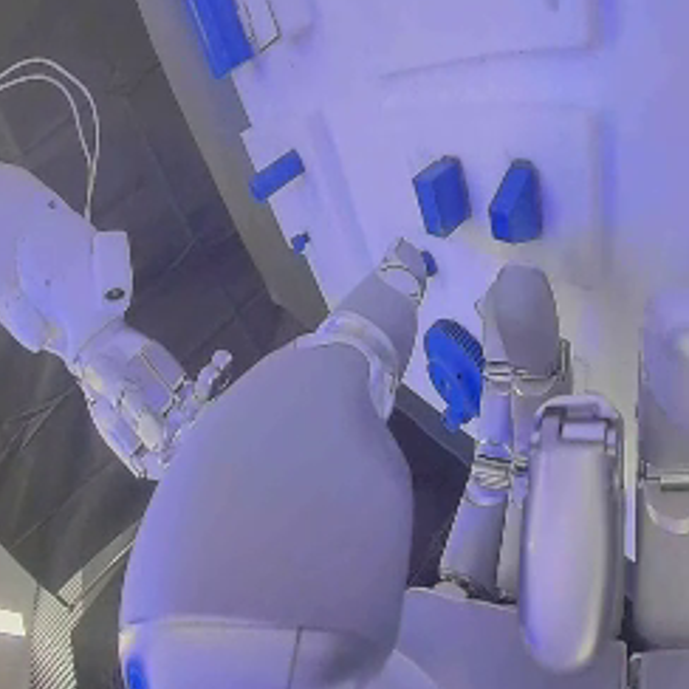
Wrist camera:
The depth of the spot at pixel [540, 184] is 4.5 in.
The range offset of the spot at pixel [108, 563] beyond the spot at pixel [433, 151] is 40.4 in.
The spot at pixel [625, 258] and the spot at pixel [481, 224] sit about 2.4 in from each other.
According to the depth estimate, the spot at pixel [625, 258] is 4.0 in from the camera.
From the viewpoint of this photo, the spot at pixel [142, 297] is 44.4 in away.
